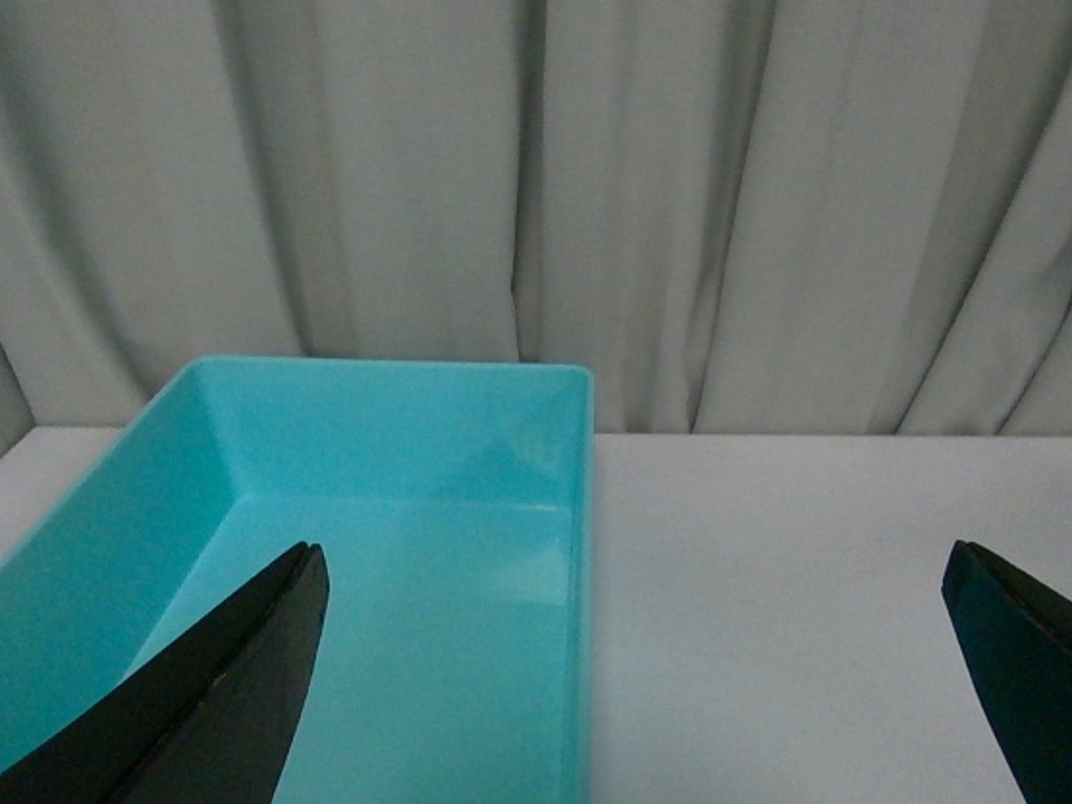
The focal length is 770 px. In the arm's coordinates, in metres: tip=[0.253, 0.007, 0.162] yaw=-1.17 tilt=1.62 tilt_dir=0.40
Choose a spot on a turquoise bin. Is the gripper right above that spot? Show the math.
Turquoise bin: pixel (228, 492)
Going straight down, the gripper lands: below the picture
Offset right in the picture ≈ -0.209 m
Offset up in the picture ≈ 0.320 m
Picture right, in the arm's axes = (cos(yaw), sin(yaw)) = (cos(-1.17), sin(-1.17)) = (0.390, -0.921)
Picture up, in the arm's axes = (-sin(yaw), cos(yaw)) = (0.921, 0.390)
Move = offset right * picture right + offset up * picture up = -0.209 * (0.390, -0.921) + 0.320 * (0.921, 0.390) = (0.213, 0.317) m
Target = tip + move = (0.253, 0.007) + (0.213, 0.317) = (0.466, 0.324) m
Length of the move = sqrt(0.213^2 + 0.317^2) = 0.382 m
Lined up (within 0.02 m)? 0.382 >= 0.02, so no
